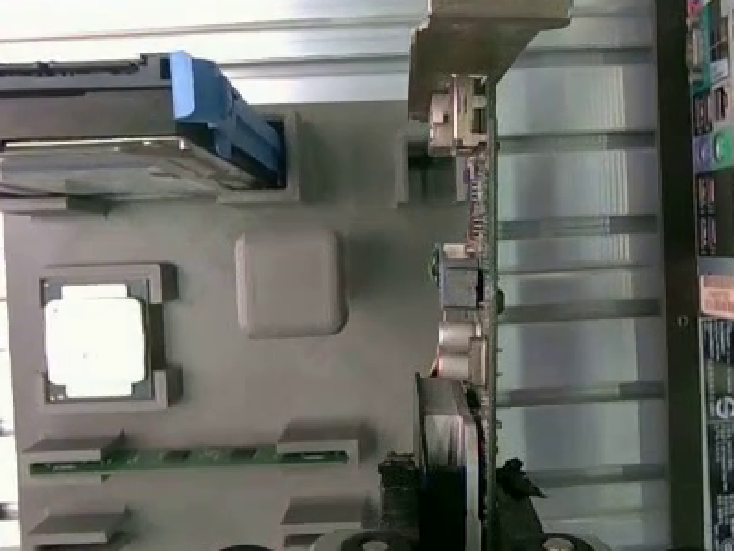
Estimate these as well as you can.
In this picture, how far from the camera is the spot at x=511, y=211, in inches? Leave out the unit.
13.4

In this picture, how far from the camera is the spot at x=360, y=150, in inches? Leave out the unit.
13.2

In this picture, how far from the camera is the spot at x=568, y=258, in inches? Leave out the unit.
13.4

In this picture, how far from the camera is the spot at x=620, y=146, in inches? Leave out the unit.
13.2

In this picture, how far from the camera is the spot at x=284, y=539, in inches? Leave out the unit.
12.8

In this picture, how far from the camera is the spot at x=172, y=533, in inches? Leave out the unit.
13.5

